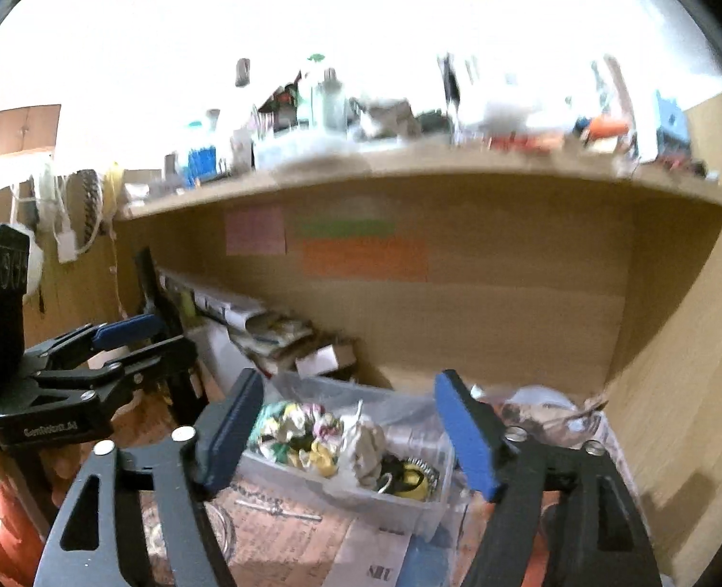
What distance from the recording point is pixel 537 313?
1.203 feet

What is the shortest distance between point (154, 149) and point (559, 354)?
0.964m

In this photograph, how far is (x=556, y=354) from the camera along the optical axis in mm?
366

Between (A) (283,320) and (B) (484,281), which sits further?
(A) (283,320)

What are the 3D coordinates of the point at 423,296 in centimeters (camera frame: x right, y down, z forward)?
(9.2, 0.4, 42.9)

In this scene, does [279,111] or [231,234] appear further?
[231,234]

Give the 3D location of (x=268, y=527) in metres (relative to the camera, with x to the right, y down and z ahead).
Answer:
(-0.095, 0.247, 0.228)

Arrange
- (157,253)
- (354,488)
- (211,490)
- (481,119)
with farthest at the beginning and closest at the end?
1. (157,253)
2. (354,488)
3. (481,119)
4. (211,490)

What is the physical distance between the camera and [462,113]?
0.170 metres

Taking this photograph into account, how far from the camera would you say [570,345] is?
354 millimetres

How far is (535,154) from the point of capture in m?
0.146

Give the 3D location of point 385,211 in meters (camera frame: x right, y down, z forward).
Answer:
(0.036, -0.119, 0.415)

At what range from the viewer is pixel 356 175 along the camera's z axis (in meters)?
0.200

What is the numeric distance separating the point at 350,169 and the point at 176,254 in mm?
484

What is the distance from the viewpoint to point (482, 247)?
37.7cm

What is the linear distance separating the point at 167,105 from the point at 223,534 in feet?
2.996

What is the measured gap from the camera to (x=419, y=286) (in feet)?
1.398

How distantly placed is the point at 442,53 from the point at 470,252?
0.275 metres

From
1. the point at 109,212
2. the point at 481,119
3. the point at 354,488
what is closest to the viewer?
the point at 481,119

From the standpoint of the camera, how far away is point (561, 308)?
1.149 ft

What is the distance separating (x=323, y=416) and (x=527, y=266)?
0.322 m

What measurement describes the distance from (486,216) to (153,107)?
2.822 ft

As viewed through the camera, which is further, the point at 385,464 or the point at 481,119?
the point at 385,464
